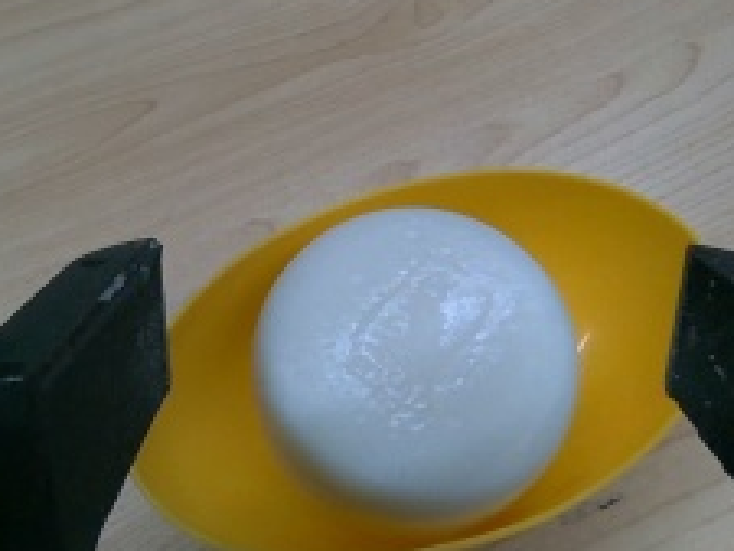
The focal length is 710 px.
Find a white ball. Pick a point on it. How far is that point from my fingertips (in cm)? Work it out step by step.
Where the fingertips would meet: pixel (409, 292), depth ≈ 11.4 cm
White ball: pixel (419, 353), depth ≈ 13.5 cm
Ahead = object depth - fingertip depth = 13.5 - 11.4 = 2.1 cm
Right of the fingertips ≈ 0.4 cm
Down from the fingertips ≈ 1.3 cm
Total distance = √(ahead² + right² + down²) = √(2.1² + 0.4² + 1.3²) = 2.5 cm
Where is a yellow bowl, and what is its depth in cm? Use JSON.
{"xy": [605, 239], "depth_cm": 16.6}
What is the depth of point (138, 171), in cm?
23.0
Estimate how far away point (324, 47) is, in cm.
25.5
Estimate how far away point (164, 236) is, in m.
0.22
